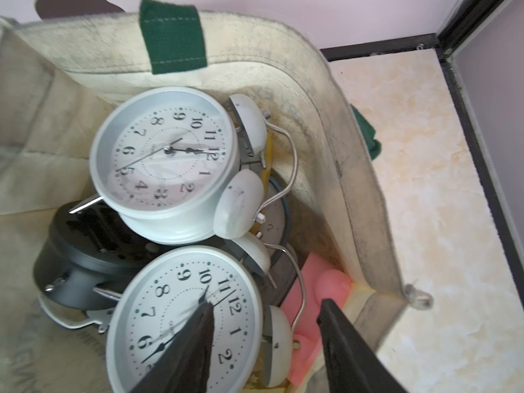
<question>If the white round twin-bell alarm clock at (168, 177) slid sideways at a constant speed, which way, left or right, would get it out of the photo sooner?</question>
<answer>left</answer>
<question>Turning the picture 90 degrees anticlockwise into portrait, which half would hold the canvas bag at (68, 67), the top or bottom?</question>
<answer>bottom</answer>
